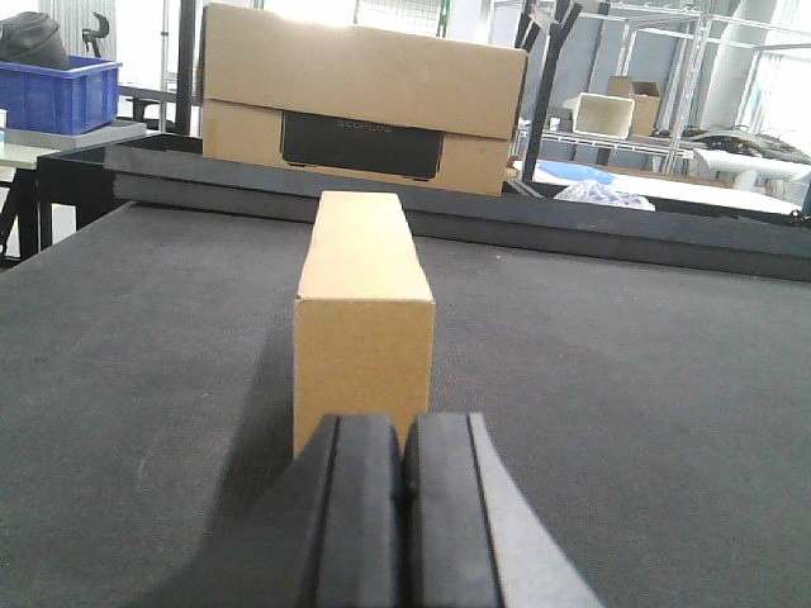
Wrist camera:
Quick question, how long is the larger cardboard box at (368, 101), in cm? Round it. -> 48 cm
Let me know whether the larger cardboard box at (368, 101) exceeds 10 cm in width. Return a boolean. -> true
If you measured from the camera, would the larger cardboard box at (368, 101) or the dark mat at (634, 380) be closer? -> the dark mat
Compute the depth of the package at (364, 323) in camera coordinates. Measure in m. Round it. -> 0.28 m
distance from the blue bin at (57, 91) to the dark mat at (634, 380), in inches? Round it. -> 58 in
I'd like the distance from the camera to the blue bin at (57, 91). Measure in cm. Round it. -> 149 cm
